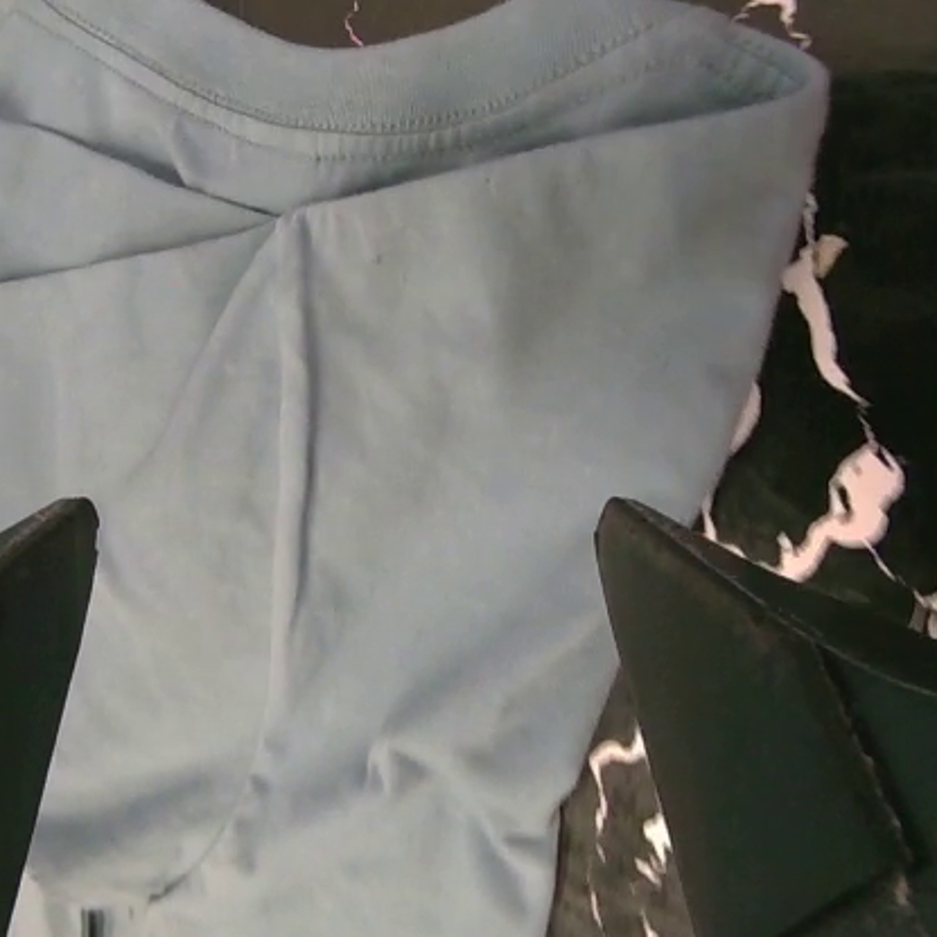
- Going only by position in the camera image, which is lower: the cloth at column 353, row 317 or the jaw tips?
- The jaw tips are lower in the camera image.
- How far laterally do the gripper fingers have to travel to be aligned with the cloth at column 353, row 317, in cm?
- For the cloth at column 353, row 317: 0.2 cm to the right.
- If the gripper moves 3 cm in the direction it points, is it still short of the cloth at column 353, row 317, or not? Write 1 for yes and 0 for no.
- 1
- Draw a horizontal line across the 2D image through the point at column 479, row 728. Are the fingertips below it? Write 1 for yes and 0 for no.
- 0.
